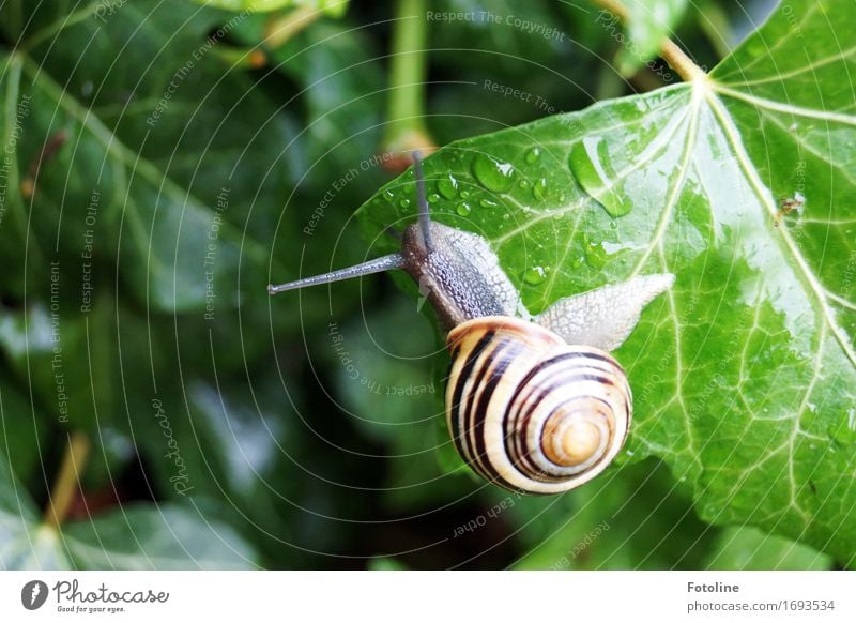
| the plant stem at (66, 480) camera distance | 0.191 m |
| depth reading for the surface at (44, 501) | 0.190 m |
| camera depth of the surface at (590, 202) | 0.172 m |
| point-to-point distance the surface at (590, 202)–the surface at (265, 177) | 0.047 m |
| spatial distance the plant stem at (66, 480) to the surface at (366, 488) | 0.046 m |
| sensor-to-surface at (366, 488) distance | 0.195 m |
